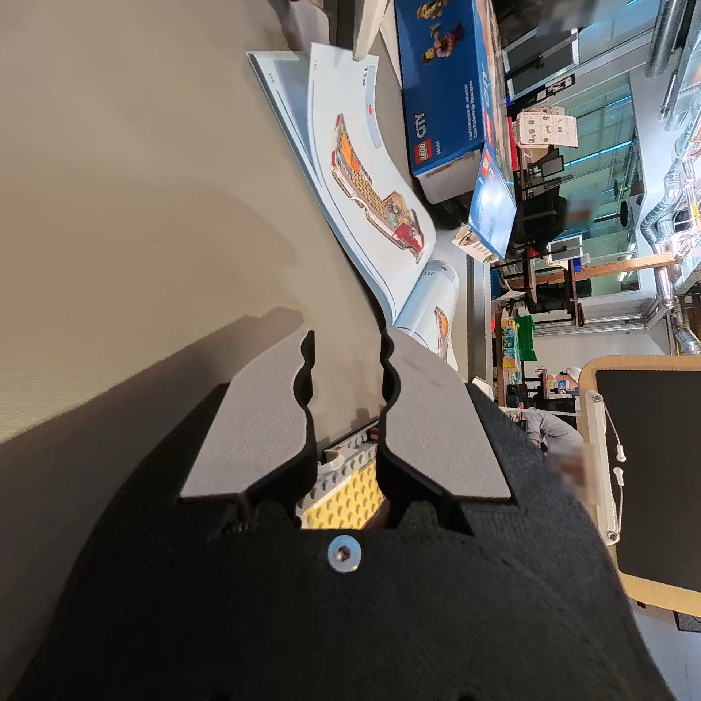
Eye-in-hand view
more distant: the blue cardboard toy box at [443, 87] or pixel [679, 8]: pixel [679, 8]
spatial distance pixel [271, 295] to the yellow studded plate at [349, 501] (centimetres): 12
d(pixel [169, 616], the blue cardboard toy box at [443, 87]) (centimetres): 41
